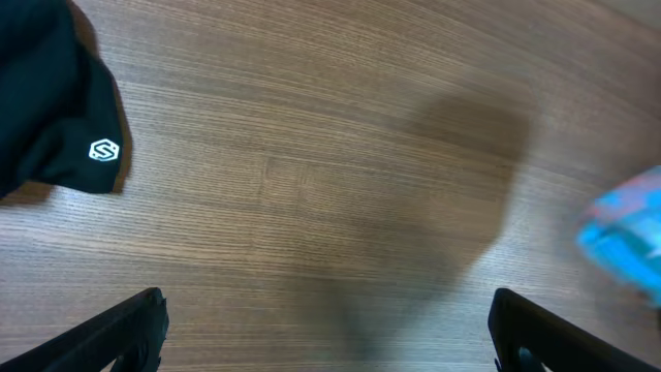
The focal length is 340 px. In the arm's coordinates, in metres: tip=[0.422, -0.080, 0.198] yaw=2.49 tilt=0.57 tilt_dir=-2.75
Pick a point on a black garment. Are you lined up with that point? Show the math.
Black garment: pixel (58, 107)
Going straight down, the gripper lands at: (255, 231)
Offset right in the image ≈ -0.139 m
Offset up in the image ≈ 0.091 m
Image right, in the arm's axes = (cos(yaw), sin(yaw)) = (cos(2.49), sin(2.49)) = (-0.795, 0.606)
Image up, in the arm's axes = (-sin(yaw), cos(yaw)) = (-0.606, -0.795)
Move = offset right × image right + offset up × image up = -0.139 × (-0.795, 0.606) + 0.091 × (-0.606, -0.795) = (0.055, -0.157) m
Target = tip + move = (0.422, -0.080) + (0.055, -0.157) = (0.477, -0.237) m
Distance to move = √(0.055² + (-0.157)²) = 0.166 m
Lined up (within 0.02 m)? 0.166 ≥ 0.02, so no
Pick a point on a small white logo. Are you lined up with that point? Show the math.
Small white logo: pixel (104, 149)
Going straight down, the gripper lands at: (255, 231)
Offset right in the image ≈ -0.113 m
Offset up in the image ≈ 0.065 m
Image right, in the arm's axes = (cos(yaw), sin(yaw)) = (cos(2.49), sin(2.49)) = (-0.795, 0.606)
Image up, in the arm's axes = (-sin(yaw), cos(yaw)) = (-0.606, -0.795)
Move = offset right × image right + offset up × image up = -0.113 × (-0.795, 0.606) + 0.065 × (-0.606, -0.795) = (0.050, -0.120) m
Target = tip + move = (0.422, -0.080) + (0.050, -0.120) = (0.472, -0.200) m
Distance to move = √(0.050² + (-0.120)²) = 0.130 m
Lined up (within 0.02 m)? 0.130 ≥ 0.02, so no
